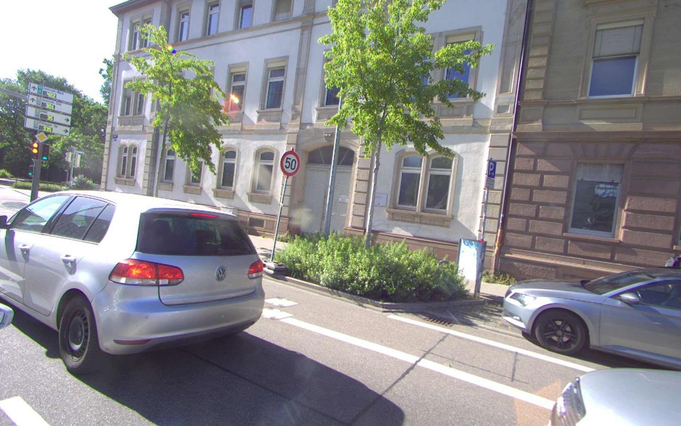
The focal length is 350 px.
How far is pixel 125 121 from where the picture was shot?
21.4 meters

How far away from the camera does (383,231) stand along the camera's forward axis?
1265 cm

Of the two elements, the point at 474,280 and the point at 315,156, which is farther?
the point at 315,156

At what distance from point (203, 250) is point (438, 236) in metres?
9.58

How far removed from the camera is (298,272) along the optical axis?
326 inches

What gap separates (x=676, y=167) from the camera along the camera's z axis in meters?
8.64

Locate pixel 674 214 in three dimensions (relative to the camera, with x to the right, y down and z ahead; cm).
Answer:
(822, -18, 865)

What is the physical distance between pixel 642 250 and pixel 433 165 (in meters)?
6.02

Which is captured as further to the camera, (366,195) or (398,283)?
(366,195)

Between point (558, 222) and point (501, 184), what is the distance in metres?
1.83

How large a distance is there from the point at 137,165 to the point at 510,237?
20175 millimetres

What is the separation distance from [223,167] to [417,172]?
995 centimetres

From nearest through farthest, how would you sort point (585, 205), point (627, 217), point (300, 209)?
point (627, 217), point (585, 205), point (300, 209)

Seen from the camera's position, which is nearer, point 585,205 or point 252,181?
point 585,205

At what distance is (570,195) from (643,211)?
162cm

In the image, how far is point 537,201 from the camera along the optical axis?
10111 mm

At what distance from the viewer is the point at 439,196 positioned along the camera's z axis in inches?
466

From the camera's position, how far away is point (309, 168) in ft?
49.2

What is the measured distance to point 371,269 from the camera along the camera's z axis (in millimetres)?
7297

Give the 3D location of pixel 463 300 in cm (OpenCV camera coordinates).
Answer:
(272, 168, 783)

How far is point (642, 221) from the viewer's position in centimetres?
892

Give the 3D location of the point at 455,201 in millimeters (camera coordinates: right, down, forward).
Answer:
(3692, -666, 11417)

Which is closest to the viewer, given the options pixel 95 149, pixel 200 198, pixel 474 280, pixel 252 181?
pixel 474 280
